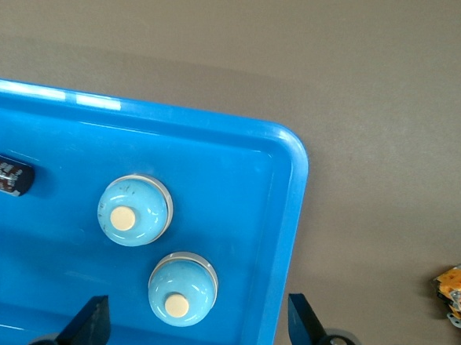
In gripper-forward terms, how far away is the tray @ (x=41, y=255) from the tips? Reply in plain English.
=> The axial distance from the jaws to the tray is 13.1 cm.
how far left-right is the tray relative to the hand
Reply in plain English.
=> The sideways correction needed to align the end effector with the tray is 16.1 cm to the left.
